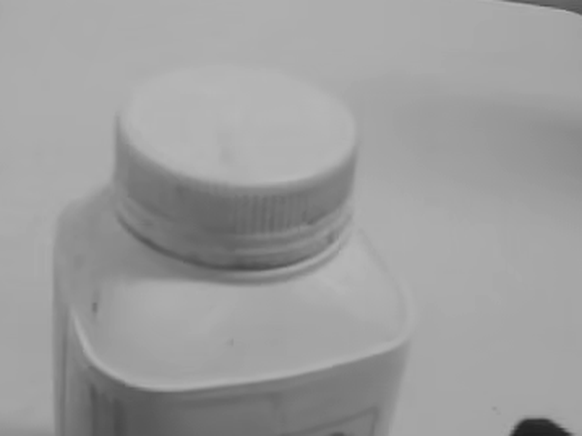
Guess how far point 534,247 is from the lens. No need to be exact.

346 millimetres.

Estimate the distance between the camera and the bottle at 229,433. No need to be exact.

127 millimetres.

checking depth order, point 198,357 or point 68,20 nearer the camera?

Point 198,357.

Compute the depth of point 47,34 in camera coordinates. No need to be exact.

459 millimetres.

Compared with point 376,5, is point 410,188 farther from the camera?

No.

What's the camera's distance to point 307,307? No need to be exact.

129 millimetres.

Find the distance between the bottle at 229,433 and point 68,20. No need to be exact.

407 millimetres.

